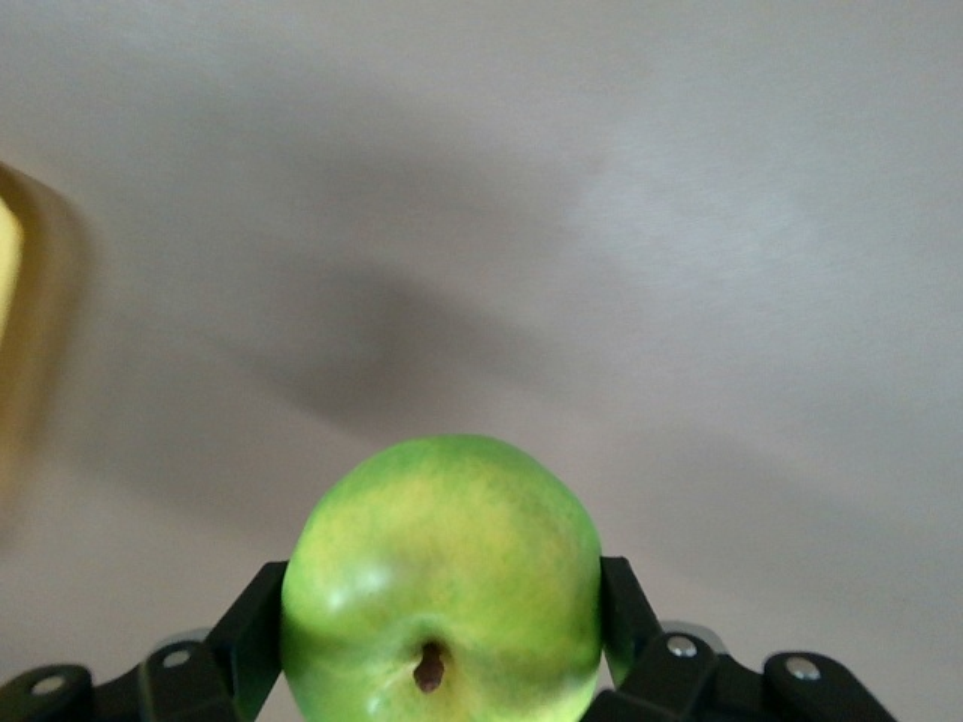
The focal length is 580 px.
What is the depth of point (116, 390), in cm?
33.8
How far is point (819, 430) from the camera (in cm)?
30.6
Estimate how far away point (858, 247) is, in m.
0.278
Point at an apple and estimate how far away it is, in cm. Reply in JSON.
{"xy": [440, 593], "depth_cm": 12.4}
